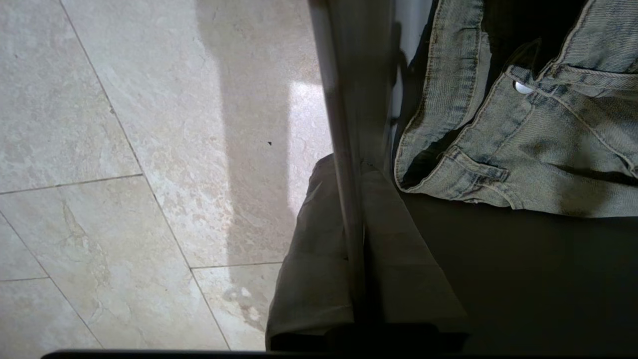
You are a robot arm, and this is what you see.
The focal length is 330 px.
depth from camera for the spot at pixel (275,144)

Its depth is about 483 mm.

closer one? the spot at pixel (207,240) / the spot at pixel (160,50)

The spot at pixel (160,50) is closer.

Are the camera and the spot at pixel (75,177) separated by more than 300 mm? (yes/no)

Yes.

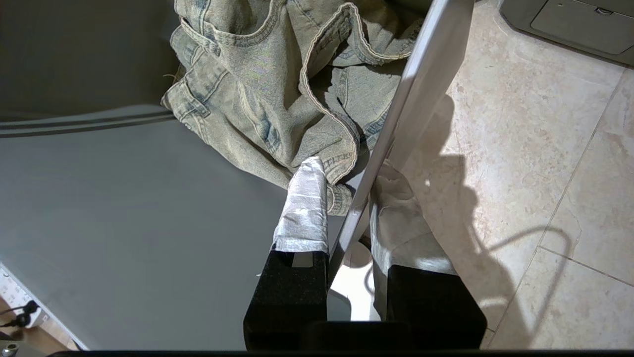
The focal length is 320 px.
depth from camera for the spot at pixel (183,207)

Its depth is about 270 mm.

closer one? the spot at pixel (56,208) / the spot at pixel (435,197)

The spot at pixel (56,208) is closer.

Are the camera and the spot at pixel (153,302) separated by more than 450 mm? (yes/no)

No.

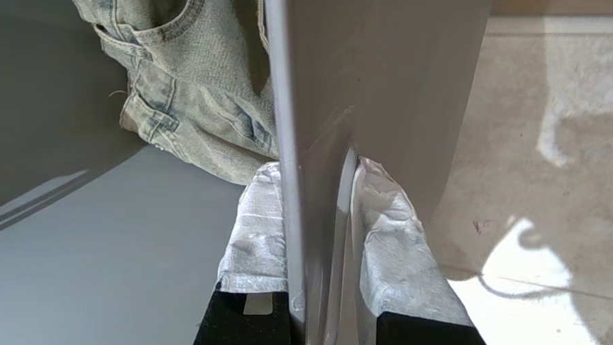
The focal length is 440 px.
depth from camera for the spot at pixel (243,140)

Its depth is about 363 mm.

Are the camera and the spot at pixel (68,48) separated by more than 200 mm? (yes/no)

Yes.

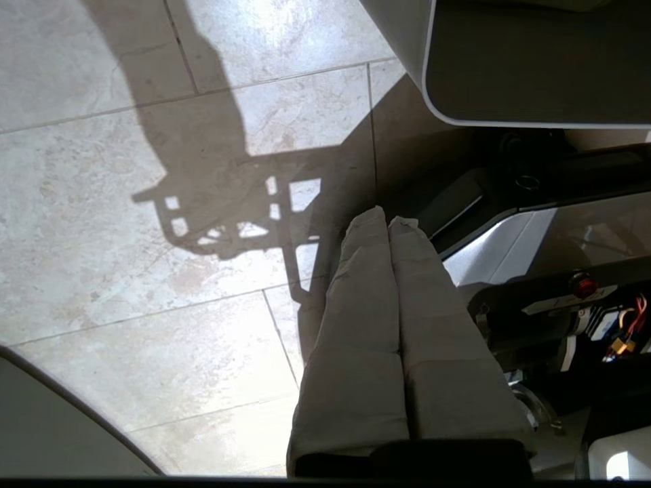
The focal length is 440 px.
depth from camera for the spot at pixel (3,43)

Its depth is about 478 mm.

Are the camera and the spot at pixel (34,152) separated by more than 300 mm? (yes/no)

Yes.

